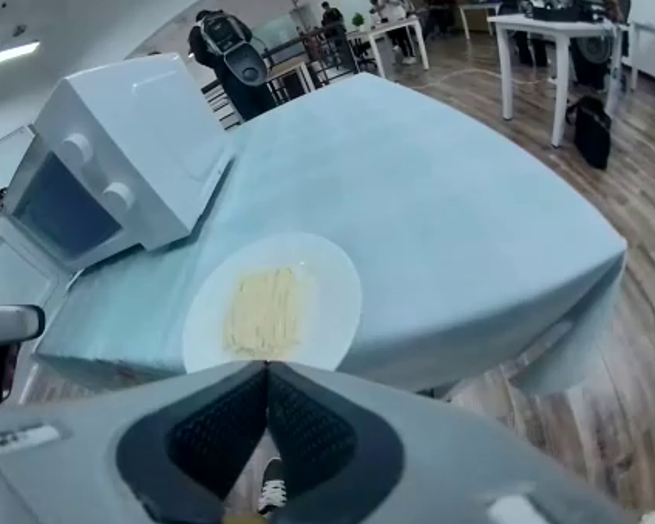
camera to the point at (464, 81) distance pls ~2000 millimetres
From this vantage point, how far off is the point at (156, 234)? ~254 millimetres
Let me know the depth of the plate. ~169 millimetres
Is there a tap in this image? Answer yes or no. No
